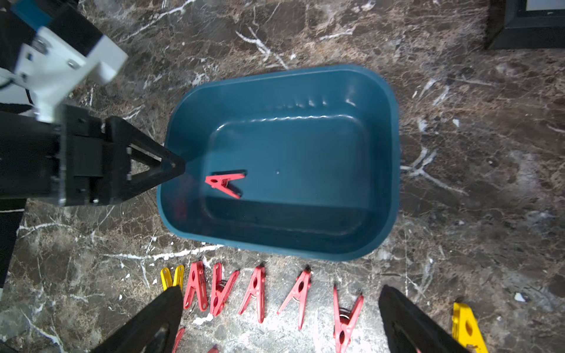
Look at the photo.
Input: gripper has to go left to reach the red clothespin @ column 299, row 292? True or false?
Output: false
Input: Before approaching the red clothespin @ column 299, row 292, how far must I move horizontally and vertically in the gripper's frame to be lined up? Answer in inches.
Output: right 0.8 and down 4.3
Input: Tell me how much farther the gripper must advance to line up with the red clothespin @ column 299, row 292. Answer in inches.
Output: 3.2
